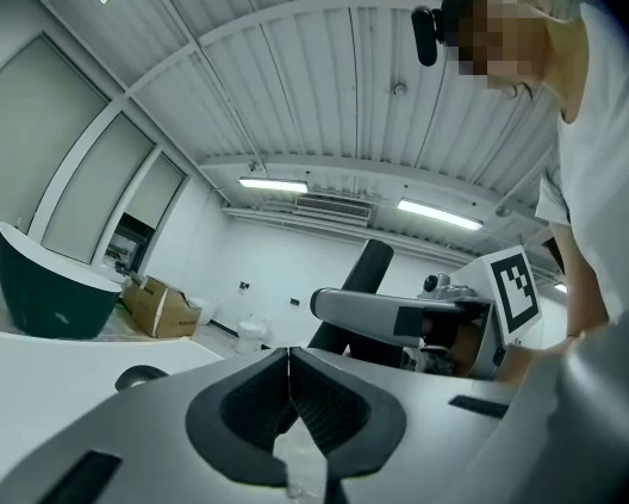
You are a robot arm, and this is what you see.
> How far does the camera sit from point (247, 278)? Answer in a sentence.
Seen from the camera, point (247, 278) lies at a depth of 353 cm.
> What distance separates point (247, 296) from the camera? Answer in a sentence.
The z-distance from the camera to point (247, 296) is 341 cm.
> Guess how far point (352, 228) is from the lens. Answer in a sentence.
In camera coordinates, point (352, 228) has a depth of 318 cm.
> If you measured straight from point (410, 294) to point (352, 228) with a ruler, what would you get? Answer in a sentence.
Point (410, 294) and point (352, 228) sit about 161 cm from each other.
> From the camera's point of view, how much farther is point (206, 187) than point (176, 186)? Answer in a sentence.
Compared with point (176, 186), point (206, 187) is farther from the lens by 59 cm.
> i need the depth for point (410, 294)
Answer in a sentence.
Point (410, 294) is at a depth of 308 cm.
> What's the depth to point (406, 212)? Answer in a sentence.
From the lens, point (406, 212) is about 285 cm away.
